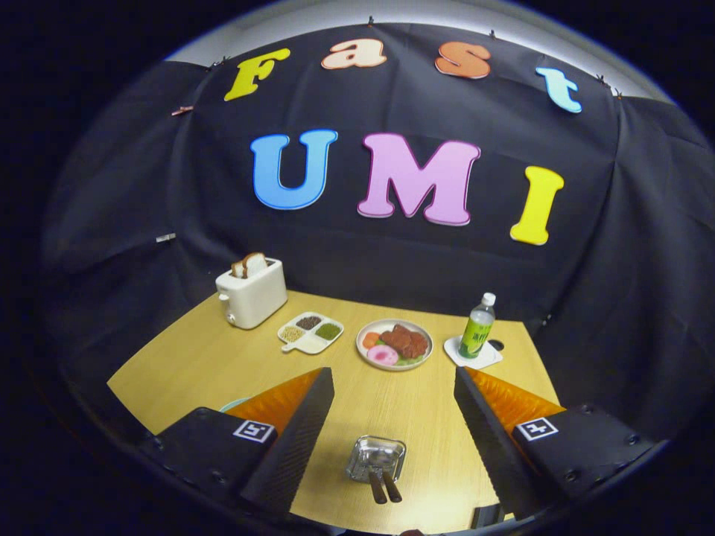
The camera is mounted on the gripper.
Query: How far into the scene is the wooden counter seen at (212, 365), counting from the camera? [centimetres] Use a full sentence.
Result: The wooden counter seen at (212, 365) is at a depth of 50.4 centimeters.
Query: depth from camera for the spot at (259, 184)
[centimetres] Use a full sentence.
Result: Along the camera's viewing axis, the spot at (259, 184) is 76.7 centimeters out.
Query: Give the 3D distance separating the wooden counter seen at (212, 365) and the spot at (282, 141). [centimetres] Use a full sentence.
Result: In the real scene, the wooden counter seen at (212, 365) and the spot at (282, 141) are separated by 77.2 centimeters, point to point.
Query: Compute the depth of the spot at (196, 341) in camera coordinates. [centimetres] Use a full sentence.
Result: The spot at (196, 341) has a depth from the camera of 58.4 centimeters.
